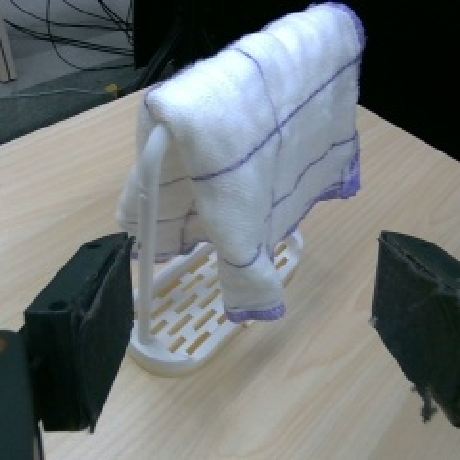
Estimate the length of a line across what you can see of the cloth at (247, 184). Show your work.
Real span ≈ 12.9 cm
Edges: (242, 321), (253, 34)
Span in pixels = √((253 − 242)² + (321 − 34)²) = 287 px
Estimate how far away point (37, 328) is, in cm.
6.7
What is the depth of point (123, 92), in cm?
154.9
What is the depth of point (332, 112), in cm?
21.1
